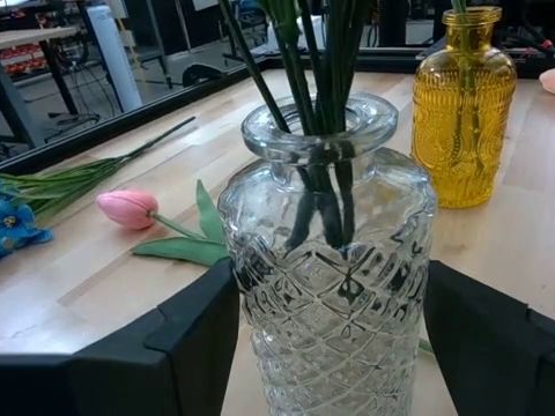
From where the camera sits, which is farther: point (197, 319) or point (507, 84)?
point (507, 84)

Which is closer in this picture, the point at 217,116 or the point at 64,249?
the point at 64,249

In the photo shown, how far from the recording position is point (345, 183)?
0.08 metres

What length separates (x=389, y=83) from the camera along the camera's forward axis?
0.54 m

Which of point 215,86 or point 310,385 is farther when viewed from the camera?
point 215,86

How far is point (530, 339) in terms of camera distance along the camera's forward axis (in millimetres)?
60

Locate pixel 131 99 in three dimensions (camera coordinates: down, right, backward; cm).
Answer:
(-84.4, -113.6, -297.7)

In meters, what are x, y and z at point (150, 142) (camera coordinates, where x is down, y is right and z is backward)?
(-0.078, -0.151, -0.457)

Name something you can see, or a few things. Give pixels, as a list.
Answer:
- clear glass vase (326, 249)
- yellow glass vase (464, 104)

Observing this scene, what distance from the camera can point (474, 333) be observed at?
0.247 ft

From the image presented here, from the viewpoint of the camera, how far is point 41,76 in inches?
143.44

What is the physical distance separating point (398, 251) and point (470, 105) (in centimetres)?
19.4

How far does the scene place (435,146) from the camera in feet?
0.84

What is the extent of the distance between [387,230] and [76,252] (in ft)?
0.91

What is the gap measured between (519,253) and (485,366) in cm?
18.4

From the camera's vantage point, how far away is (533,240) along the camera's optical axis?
0.23 meters

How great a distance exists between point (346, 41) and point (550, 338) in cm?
6.6

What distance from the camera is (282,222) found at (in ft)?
0.28
